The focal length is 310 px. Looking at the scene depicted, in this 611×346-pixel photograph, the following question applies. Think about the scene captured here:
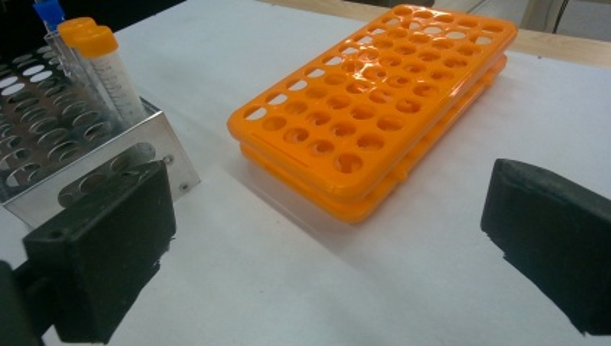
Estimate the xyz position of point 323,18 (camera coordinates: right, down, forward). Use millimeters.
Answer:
(28, -231, 467)

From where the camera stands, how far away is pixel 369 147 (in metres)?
0.208

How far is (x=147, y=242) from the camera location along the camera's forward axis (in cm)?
6.8

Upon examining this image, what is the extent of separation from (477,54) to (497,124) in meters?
0.061

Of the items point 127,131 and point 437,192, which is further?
point 437,192

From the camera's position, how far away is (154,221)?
0.231ft

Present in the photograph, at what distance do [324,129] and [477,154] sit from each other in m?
0.126

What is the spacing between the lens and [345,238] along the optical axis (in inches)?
8.27

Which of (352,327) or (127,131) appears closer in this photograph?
(352,327)

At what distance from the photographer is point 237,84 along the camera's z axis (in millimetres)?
368

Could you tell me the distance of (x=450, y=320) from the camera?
16.7 cm

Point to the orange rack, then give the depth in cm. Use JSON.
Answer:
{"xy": [375, 94], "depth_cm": 23.5}

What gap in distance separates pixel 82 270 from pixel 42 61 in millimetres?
362

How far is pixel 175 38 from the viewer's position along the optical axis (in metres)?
0.491

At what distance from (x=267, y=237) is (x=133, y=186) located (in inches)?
6.35

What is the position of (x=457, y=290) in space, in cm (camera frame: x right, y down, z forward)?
(8.7, 6.7, 17.7)

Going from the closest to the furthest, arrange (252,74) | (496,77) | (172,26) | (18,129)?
1. (18,129)
2. (496,77)
3. (252,74)
4. (172,26)

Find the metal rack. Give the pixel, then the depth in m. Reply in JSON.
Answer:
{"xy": [88, 144], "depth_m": 0.196}

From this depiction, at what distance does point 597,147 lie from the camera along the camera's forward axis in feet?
0.760
